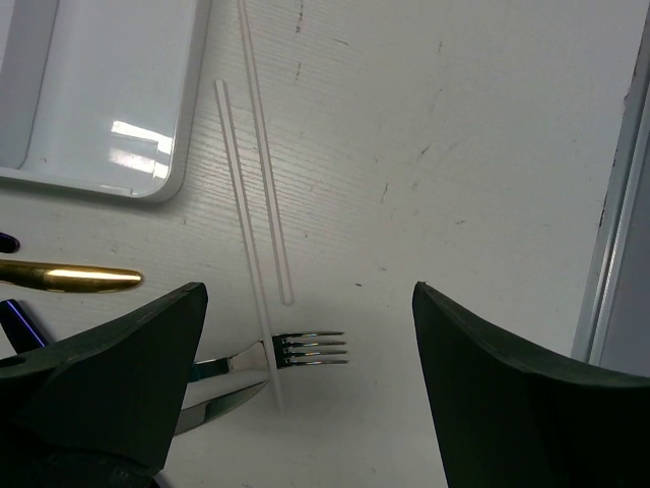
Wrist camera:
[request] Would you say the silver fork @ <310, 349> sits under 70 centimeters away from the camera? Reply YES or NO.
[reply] YES
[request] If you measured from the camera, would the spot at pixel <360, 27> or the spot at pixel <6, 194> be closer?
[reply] The spot at pixel <6, 194>
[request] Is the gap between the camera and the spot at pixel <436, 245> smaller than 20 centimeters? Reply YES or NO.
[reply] NO
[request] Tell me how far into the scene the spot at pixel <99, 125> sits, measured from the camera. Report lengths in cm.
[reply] ~24.9 centimeters
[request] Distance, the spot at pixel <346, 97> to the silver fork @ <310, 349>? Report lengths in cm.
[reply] ~18.1 centimeters
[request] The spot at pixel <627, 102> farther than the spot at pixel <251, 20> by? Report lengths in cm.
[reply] ~6.1 centimeters
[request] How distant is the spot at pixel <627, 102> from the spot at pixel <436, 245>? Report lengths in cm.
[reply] ~21.0 centimeters
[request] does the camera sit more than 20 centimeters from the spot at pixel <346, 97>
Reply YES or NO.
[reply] YES
